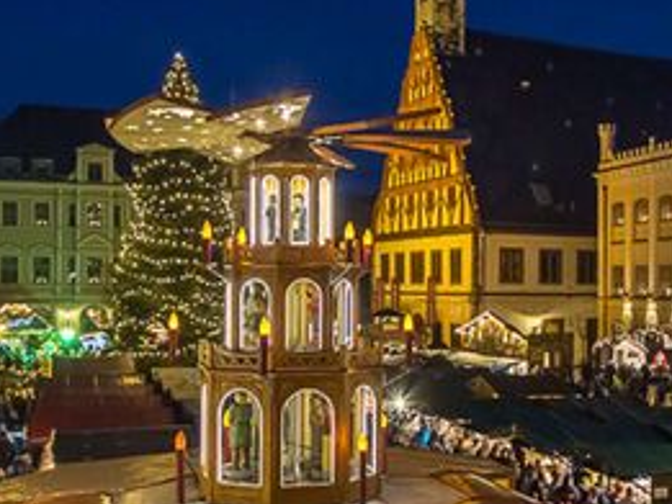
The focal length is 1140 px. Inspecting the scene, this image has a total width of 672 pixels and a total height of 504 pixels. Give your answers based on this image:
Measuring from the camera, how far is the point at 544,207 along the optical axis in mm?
51726

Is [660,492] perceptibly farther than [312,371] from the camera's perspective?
Yes

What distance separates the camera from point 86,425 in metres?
20.8

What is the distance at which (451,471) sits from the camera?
52.0ft

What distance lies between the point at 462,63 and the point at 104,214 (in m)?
21.8

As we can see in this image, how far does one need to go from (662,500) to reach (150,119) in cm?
994

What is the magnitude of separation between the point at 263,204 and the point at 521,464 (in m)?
8.55

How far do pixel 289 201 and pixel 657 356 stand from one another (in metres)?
22.5

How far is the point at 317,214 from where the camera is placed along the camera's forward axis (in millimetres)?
15038

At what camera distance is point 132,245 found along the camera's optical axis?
34.6 meters

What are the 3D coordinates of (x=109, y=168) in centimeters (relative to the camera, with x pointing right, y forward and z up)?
(-1203, 6347, 446)

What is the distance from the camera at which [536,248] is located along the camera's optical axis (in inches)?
2007

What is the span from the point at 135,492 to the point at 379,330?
3713mm

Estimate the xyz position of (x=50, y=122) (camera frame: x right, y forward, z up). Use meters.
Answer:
(-15.44, 65.05, 7.06)

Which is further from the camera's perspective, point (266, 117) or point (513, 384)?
point (513, 384)

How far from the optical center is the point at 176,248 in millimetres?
33816

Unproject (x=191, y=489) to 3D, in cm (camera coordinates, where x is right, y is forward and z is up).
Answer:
(-185, 1498, -309)

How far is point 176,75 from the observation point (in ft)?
117

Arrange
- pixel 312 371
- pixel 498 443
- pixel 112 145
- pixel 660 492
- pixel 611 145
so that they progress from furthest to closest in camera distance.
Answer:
pixel 112 145 > pixel 611 145 > pixel 498 443 > pixel 660 492 > pixel 312 371

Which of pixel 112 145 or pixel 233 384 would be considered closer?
pixel 233 384

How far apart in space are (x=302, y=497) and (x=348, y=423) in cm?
106

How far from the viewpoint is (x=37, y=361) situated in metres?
37.7

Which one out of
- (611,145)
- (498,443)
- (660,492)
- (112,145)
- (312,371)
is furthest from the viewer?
(112,145)
